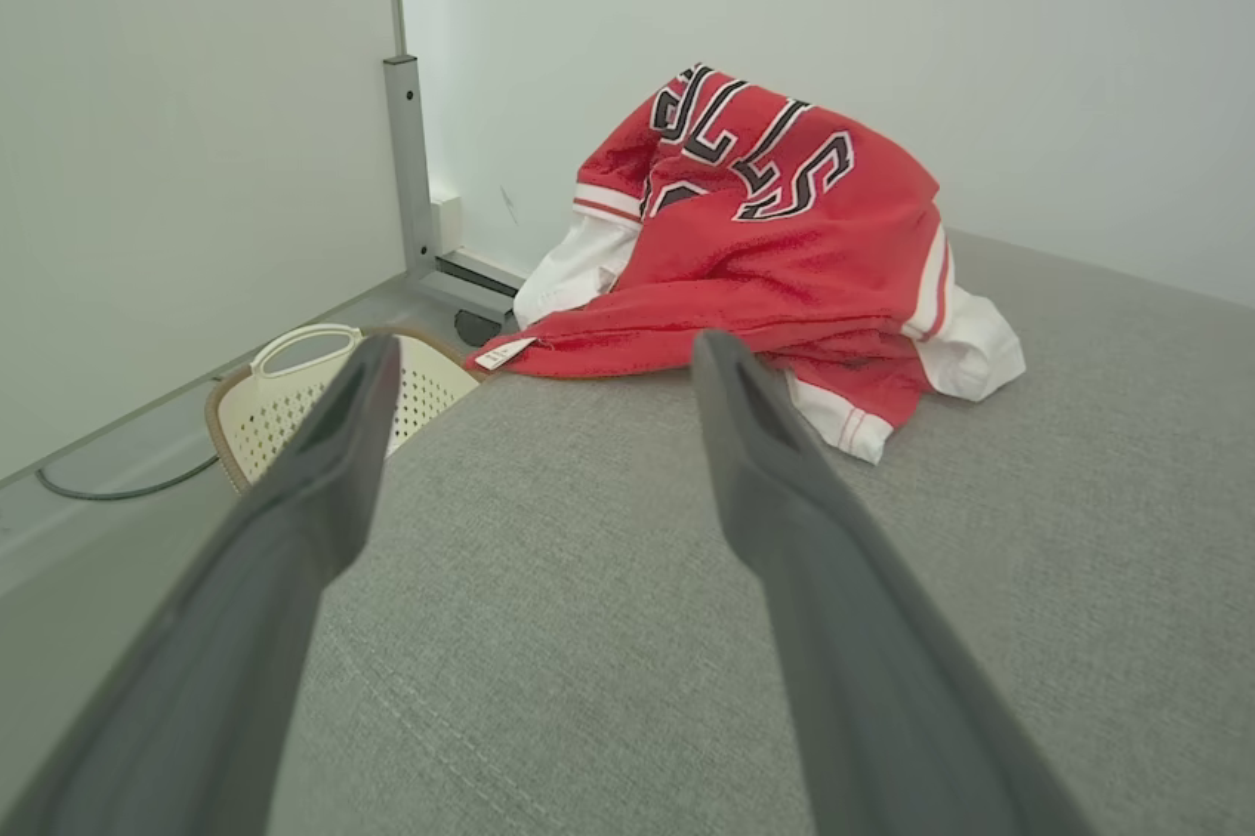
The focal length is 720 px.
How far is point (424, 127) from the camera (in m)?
0.965
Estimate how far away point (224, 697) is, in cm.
5.9
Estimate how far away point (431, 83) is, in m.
1.033
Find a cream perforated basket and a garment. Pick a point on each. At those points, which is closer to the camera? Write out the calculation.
Cream perforated basket: pixel (264, 397), depth ≈ 76.3 cm
Garment: pixel (756, 231), depth ≈ 34.5 cm
Depths: 34.5 < 76.3
Answer: garment
